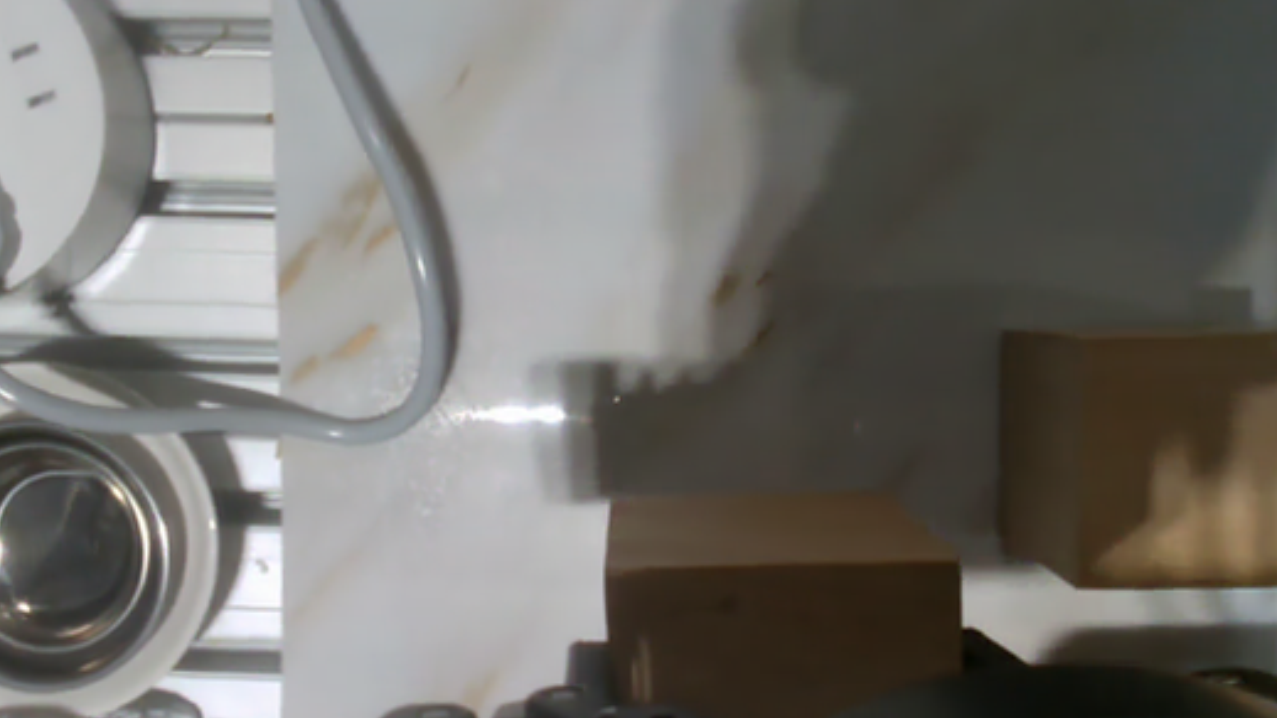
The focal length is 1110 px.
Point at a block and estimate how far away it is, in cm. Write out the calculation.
Location: (786, 596)
Endpoints: (609, 621), (961, 614)
Size in pixels = √((961 - 609)² + (621 - 614)²) = 352 px
Physical size ≈ 5.0 cm
Depth = focal length · physical size / size in pixels = 1110 · 5.0 / 352 = 15.8 cm
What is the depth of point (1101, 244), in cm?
30.7
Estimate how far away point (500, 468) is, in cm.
32.2
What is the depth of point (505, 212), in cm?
31.4
